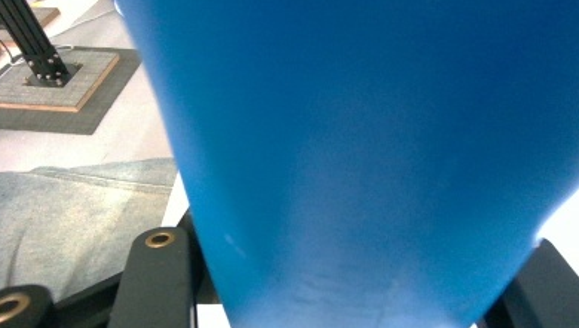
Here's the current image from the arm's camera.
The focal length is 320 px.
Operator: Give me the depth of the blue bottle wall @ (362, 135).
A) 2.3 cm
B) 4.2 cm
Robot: B)
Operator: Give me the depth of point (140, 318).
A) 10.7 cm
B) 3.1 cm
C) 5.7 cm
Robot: C)
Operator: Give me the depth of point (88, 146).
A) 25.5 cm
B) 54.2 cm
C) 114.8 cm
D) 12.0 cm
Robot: C)
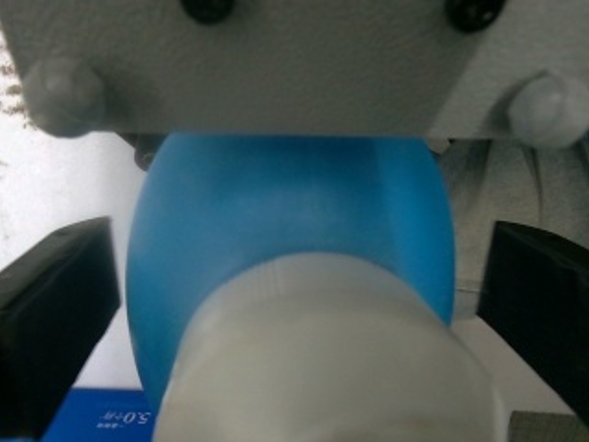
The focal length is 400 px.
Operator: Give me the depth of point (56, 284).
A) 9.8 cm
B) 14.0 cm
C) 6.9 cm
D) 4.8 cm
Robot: C)
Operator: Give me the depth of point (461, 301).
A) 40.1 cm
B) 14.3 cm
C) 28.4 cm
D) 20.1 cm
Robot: A)
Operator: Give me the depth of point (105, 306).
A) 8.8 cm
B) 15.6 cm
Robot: A)
